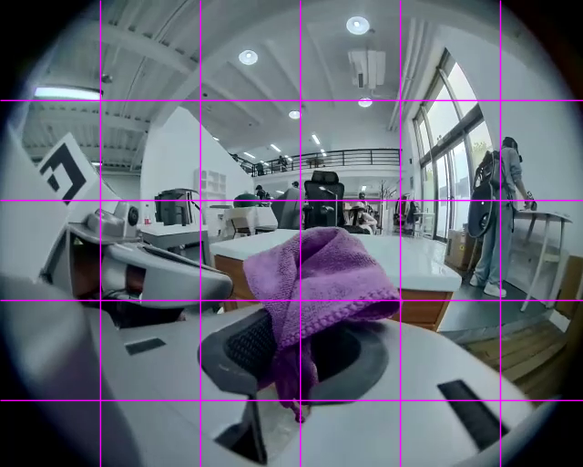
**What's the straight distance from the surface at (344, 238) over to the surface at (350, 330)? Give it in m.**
0.066 meters

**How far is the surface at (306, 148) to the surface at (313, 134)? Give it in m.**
0.793 meters

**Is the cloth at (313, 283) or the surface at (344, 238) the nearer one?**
the cloth at (313, 283)

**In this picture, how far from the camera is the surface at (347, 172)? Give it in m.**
5.227 meters

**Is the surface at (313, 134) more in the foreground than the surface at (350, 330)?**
no

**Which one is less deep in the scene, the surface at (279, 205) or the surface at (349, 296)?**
the surface at (349, 296)

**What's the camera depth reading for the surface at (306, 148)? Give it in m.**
5.744 meters

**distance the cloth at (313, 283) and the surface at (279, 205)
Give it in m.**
1.209 meters

